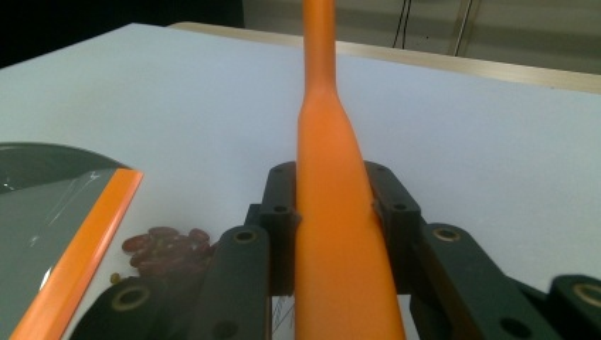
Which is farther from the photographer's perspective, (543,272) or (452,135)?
(452,135)

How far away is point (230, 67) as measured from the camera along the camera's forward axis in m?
0.353

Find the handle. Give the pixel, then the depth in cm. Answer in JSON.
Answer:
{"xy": [333, 213], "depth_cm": 8.3}

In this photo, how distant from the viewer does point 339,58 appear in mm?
355

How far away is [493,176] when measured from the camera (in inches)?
7.76

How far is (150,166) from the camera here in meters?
0.222

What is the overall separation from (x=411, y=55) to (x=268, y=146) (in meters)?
0.274

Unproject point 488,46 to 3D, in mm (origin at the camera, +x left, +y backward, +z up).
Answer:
(-736, -1194, 482)

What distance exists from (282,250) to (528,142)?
22.6 cm

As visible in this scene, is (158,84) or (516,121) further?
(158,84)

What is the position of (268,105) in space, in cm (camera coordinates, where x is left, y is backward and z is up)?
(2.9, -28.2, 5.8)

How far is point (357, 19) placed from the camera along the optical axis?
4.313 feet

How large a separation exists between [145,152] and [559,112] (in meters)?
0.331

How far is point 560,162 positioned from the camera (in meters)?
0.204

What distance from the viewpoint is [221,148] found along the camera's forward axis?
0.771 ft

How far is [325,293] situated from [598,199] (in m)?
0.203

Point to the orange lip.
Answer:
(85, 240)

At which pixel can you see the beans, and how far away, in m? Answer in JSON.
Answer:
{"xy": [166, 248], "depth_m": 0.162}

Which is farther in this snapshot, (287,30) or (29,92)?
(287,30)

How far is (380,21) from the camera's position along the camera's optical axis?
4.189 ft
